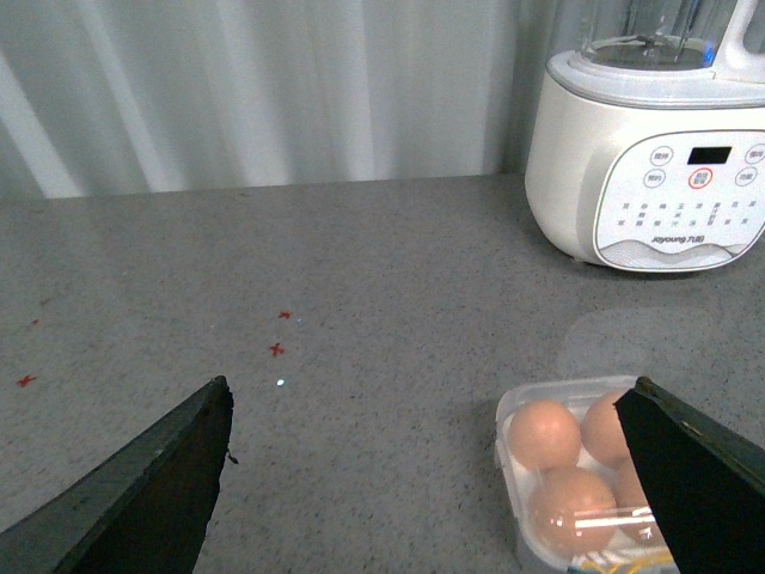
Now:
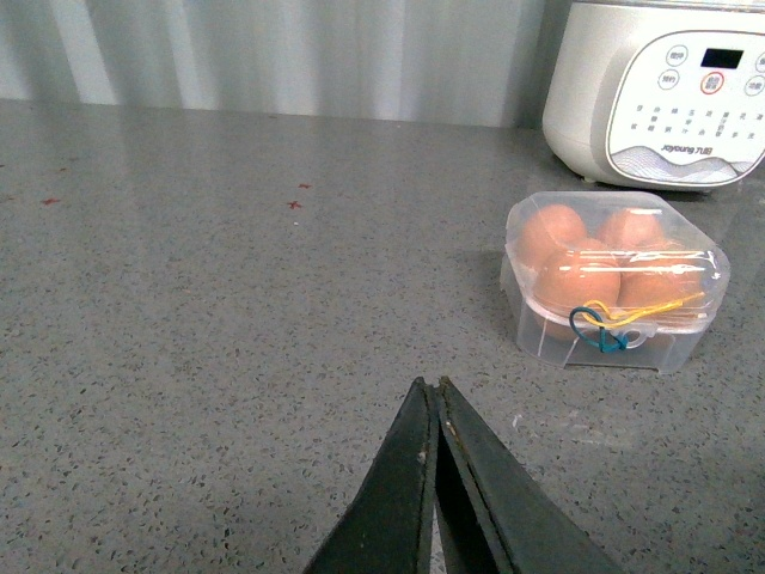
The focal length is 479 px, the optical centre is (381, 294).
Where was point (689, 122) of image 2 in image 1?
[678, 215]
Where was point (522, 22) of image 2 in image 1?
[495, 71]
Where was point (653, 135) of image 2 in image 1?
[642, 229]
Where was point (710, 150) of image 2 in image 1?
[702, 237]
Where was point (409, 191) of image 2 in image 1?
[394, 307]
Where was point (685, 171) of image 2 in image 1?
[678, 258]
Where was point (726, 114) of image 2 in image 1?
[717, 204]
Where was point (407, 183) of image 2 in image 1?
[390, 292]
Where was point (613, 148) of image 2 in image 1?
[601, 244]
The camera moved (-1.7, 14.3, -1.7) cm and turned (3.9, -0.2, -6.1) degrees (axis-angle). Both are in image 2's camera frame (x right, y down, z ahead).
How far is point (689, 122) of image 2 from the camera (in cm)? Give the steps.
Same point in image 1: (678, 215)
Lens distortion: small
Without the rotation = (678, 215) rotated by (-3.9, 0.2, 6.1) degrees = (683, 280)
Shift in y = 280 - 122 = 158 px
Pixels from centre = 280 - 294 = -14 px
Depth = (focal length * move down - pixels from centre * move ahead) / shift = (479 * 14.3 - (-14) * (-1.7)) / 158 = (6849.7 - 23.8) / 158 = 6825.9 / 158 = 43.2 cm
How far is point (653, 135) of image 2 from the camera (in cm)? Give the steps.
Same point in image 1: (642, 229)
Lens distortion: small
Without the rotation = (642, 229) rotated by (-3.9, 0.2, 6.1) degrees = (647, 290)
Shift in y = 290 - 135 = 155 px
Pixels from centre = 290 - 294 = -4 px
Depth = (focal length * move down - pixels from centre * move ahead) / shift = (479 * 14.3 - (-4) * (-1.7)) / 155 = (6849.7 - 6.8) / 155 = 6842.9 / 155 = 44.1 cm
